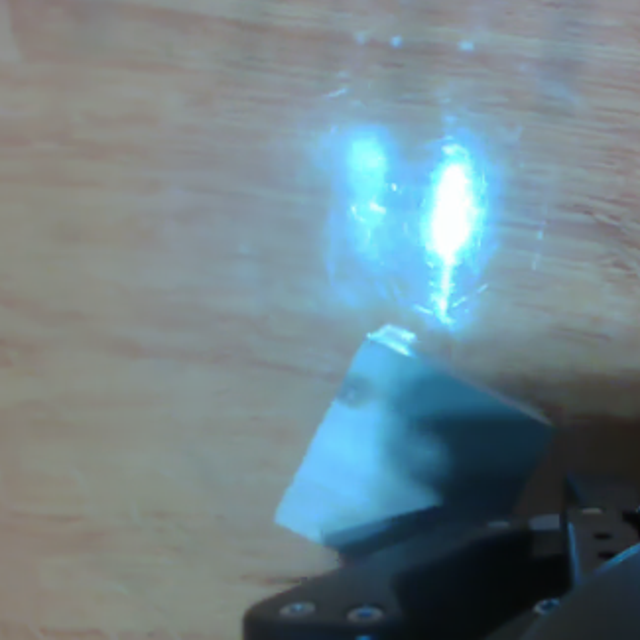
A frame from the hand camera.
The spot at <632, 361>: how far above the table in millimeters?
0 mm
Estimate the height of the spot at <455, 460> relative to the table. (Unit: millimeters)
15 mm
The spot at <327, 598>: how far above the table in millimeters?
147 mm
